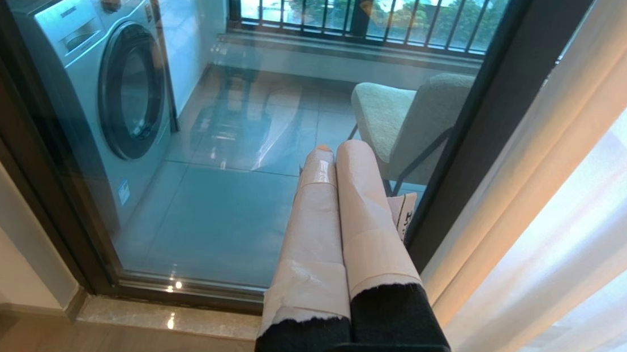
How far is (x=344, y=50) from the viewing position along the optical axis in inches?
23.55

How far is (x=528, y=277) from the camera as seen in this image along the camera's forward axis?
28.11 inches

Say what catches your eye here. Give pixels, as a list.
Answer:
- washing machine (111, 88)
- door glass (213, 212)

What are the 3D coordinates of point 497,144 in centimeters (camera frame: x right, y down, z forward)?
(33.4, -5.5, 66.2)

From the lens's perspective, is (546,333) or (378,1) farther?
(546,333)

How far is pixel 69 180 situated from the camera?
0.864 metres

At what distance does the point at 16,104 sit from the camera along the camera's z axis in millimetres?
697

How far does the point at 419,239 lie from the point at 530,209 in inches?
15.38

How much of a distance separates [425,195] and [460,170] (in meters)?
0.111

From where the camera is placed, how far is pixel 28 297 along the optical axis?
104.7 centimetres

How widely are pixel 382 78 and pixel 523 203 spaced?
29.8 cm

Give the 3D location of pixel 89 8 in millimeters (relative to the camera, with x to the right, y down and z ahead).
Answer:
(-368, -277, 592)

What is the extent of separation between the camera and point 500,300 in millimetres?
772

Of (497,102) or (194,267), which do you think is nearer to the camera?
(497,102)

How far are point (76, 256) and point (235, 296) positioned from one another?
48.3 centimetres

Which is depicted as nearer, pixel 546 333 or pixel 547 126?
pixel 547 126

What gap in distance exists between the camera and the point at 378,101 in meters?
0.663

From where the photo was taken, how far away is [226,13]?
576mm
